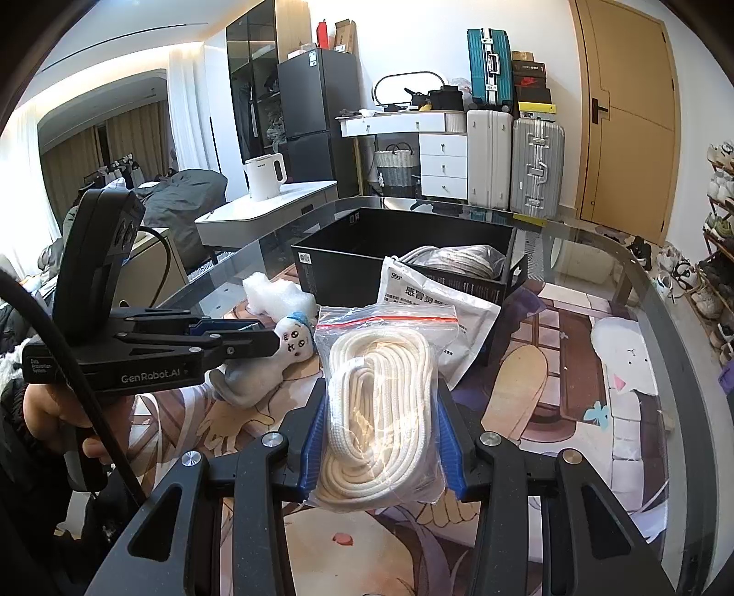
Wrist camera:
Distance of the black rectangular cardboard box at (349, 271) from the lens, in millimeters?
216 millimeters.
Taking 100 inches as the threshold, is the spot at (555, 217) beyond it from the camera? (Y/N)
N.
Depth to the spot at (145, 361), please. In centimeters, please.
9.6 centimeters.
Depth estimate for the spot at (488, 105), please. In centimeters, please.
133.3 centimeters.
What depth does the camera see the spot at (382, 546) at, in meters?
0.110 meters.
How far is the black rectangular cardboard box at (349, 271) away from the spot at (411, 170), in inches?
79.4 inches.
